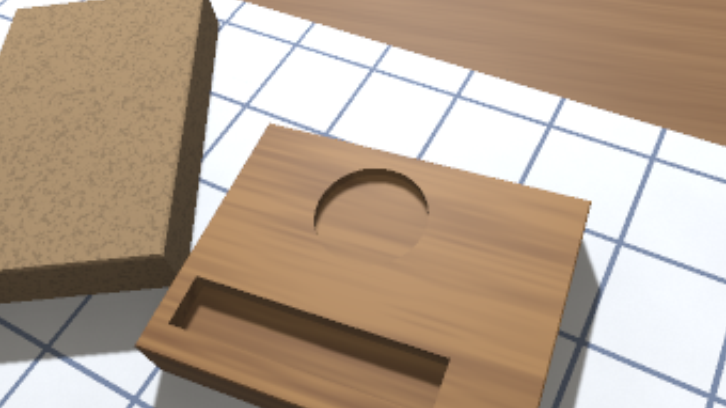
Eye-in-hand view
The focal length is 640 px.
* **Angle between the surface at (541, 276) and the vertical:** 90 degrees
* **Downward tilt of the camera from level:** 55 degrees
